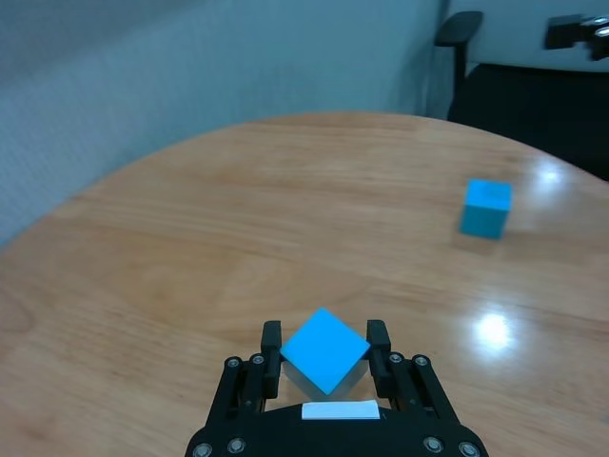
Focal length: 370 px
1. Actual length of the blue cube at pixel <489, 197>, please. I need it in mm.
42
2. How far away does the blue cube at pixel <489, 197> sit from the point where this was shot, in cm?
27.0
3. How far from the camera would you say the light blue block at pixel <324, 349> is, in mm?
163
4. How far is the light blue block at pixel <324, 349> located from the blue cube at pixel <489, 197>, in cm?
18.3
